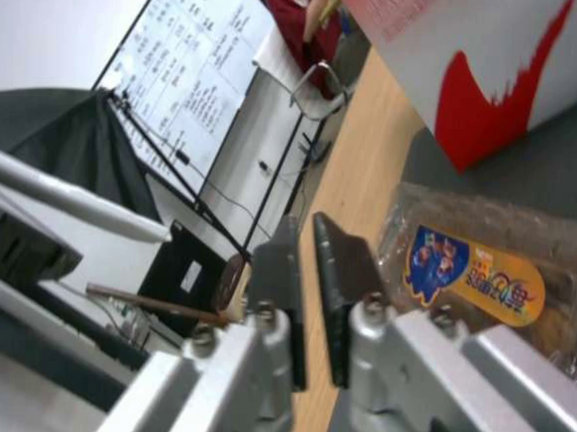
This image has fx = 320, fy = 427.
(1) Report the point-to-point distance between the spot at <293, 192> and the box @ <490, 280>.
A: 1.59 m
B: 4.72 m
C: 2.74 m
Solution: C
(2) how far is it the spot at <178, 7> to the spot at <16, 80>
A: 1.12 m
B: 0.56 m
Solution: A
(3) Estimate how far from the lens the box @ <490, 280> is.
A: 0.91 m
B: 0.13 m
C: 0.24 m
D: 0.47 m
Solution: C
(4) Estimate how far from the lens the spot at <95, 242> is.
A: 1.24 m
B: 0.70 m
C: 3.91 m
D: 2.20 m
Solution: D
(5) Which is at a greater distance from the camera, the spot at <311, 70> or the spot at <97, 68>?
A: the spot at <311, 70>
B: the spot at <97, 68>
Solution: B
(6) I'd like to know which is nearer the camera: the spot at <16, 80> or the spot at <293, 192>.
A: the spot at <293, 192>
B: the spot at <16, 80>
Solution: B
